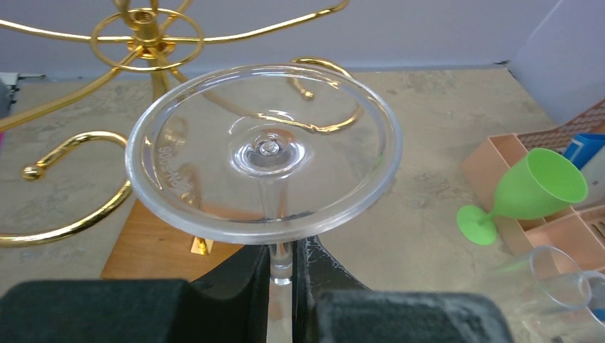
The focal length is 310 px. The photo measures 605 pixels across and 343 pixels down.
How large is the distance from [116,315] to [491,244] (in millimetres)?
599

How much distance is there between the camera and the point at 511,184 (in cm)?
42.1

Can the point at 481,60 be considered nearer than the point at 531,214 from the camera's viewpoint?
No

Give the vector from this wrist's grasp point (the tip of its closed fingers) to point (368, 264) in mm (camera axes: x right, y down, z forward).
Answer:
(100, 109, 310)

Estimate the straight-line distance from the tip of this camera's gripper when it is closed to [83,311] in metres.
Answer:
0.118

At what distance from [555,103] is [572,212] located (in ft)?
1.528

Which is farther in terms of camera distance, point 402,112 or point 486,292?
point 402,112

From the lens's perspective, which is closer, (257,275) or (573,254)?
(257,275)

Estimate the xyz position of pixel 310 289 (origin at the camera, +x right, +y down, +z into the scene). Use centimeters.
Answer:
(0.1, 2.7, 7.2)

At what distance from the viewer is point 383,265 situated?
0.461 metres

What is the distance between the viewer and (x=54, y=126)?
48.8 cm

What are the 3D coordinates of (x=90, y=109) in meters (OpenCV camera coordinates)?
(-0.371, -0.111, 0.519)

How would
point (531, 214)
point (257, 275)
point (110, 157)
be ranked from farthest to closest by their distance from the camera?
1. point (110, 157)
2. point (531, 214)
3. point (257, 275)

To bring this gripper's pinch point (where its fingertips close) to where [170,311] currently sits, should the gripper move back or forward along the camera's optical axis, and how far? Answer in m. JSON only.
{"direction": "back", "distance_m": 0.111}

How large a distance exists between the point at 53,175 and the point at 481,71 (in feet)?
3.156

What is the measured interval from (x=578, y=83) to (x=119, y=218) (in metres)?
1.018

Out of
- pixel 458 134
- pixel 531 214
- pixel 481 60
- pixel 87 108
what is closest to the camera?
pixel 531 214

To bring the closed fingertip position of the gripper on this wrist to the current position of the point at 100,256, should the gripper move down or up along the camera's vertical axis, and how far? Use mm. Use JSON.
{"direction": "down", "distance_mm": 81}

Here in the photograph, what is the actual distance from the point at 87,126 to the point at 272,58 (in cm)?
36.6

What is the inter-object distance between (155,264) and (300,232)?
0.357 m

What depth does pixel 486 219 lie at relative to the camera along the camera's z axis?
532 millimetres

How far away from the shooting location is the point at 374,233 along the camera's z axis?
0.487 m

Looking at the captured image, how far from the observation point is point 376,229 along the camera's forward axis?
0.492 metres

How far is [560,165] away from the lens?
16.49 inches

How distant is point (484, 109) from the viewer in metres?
0.721

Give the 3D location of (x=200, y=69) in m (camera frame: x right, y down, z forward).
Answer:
(-0.218, -0.213, 0.621)

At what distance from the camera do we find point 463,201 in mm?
557
